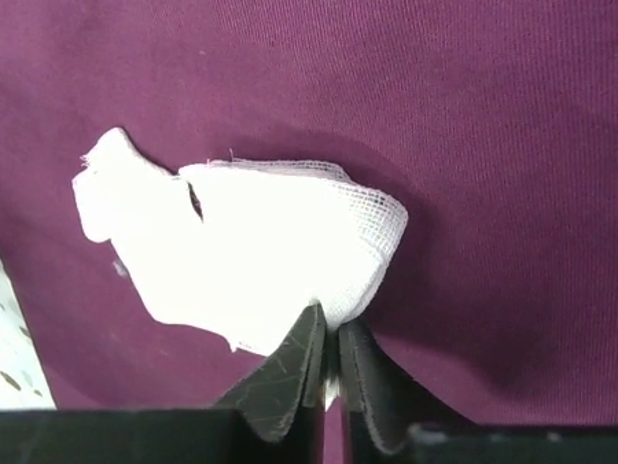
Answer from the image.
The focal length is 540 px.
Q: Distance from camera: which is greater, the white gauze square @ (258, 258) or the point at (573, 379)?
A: the white gauze square @ (258, 258)
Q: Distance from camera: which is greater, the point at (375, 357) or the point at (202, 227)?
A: the point at (202, 227)
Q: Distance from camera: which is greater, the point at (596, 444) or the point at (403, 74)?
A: the point at (403, 74)
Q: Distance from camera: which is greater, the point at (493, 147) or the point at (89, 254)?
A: the point at (89, 254)
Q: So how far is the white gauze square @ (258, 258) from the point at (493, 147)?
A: 7.3 cm
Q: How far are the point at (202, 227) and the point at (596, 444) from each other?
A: 13.6 cm
